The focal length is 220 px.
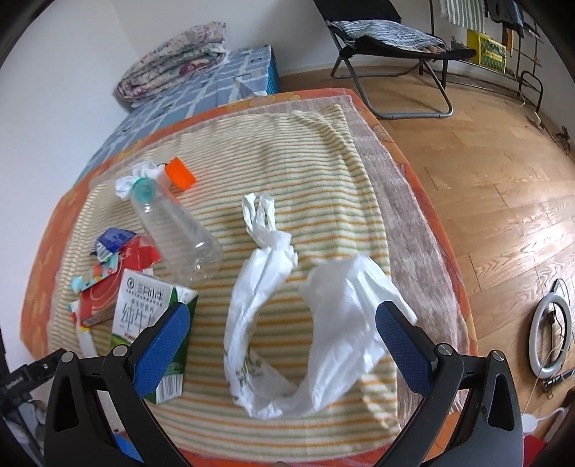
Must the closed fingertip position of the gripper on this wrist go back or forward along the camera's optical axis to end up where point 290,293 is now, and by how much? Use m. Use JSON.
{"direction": "forward", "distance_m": 0.054}

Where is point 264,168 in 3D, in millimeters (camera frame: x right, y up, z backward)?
(-23, 88, -267)

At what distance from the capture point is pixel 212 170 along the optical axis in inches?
11.37

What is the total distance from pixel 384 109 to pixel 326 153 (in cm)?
88.1

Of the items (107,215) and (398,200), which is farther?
(107,215)

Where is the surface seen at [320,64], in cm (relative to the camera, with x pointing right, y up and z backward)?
(28.3, 132.1, -127.5)

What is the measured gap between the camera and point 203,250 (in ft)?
0.606

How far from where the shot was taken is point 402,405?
0.115 m

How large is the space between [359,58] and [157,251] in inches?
72.93

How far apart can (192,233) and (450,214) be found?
0.659 m

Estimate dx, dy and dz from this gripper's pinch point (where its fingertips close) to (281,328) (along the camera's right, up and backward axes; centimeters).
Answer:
(-0.3, -3.6, -3.9)

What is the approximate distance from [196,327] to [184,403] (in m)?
0.078

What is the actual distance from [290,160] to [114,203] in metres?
0.334

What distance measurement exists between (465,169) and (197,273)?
2.896 ft

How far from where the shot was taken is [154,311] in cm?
14.6

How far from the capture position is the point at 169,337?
83 mm

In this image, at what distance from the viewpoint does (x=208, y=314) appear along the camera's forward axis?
0.609 feet

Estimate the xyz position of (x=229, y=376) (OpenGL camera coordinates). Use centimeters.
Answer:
(-3.5, -9.0, -12.2)

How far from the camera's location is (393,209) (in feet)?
0.684

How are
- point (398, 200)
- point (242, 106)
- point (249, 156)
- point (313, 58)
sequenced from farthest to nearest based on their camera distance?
point (313, 58) > point (242, 106) > point (249, 156) > point (398, 200)

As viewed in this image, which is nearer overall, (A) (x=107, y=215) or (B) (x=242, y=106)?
(A) (x=107, y=215)

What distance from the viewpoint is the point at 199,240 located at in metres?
0.181

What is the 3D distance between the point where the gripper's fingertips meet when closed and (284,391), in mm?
73

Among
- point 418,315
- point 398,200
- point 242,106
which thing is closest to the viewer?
point 418,315

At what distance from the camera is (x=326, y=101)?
33.6 centimetres

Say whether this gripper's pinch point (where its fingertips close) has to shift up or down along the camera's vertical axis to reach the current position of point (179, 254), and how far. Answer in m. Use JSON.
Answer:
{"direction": "up", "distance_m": 0.023}

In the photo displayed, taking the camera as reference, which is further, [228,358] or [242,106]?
[242,106]
